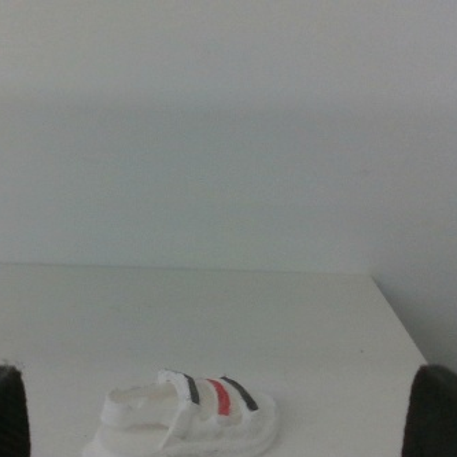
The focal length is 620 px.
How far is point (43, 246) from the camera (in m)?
0.653
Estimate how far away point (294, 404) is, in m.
0.451
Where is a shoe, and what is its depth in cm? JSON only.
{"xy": [184, 422], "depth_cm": 39.2}
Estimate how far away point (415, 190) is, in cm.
63.6
